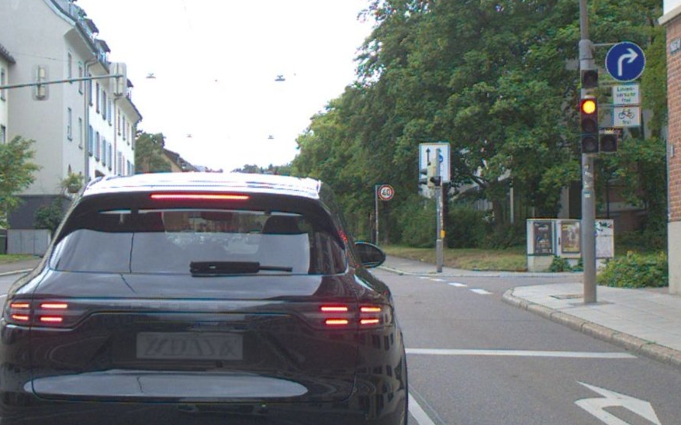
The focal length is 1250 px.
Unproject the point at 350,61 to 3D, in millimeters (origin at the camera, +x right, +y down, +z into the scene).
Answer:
(474, -7279, 63522)

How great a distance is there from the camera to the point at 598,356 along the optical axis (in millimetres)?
13801

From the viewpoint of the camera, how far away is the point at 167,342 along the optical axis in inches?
208

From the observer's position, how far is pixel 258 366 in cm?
531

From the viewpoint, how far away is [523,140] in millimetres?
40542

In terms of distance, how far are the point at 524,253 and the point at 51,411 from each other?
38884 millimetres

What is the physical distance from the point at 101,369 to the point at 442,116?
126 ft

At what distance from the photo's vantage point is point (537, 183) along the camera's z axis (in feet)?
145

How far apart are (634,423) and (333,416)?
450cm

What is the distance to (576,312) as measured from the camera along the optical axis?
59.3ft

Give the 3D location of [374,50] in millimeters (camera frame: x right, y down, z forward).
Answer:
(1689, -7817, 63229)

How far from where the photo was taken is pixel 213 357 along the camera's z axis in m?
5.31

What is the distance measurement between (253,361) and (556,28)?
38435 mm

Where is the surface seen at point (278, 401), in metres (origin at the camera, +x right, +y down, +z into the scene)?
(-0.26, 0.77, 5.38)

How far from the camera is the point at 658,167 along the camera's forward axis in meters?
46.4

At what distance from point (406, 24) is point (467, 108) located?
1208 centimetres

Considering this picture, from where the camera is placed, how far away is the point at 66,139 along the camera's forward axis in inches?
2691

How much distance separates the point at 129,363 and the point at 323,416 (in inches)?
33.1
